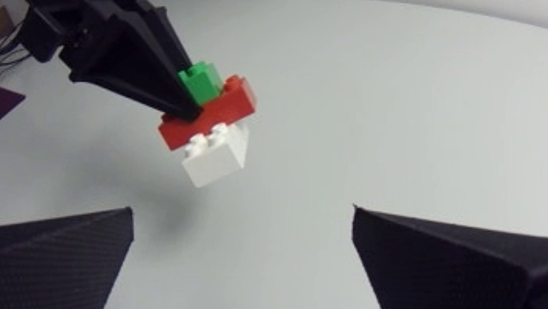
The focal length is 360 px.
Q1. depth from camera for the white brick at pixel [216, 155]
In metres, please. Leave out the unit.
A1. 0.203

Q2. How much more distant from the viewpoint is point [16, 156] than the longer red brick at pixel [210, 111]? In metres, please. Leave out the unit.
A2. 0.264

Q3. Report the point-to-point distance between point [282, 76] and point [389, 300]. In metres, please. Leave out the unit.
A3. 0.458

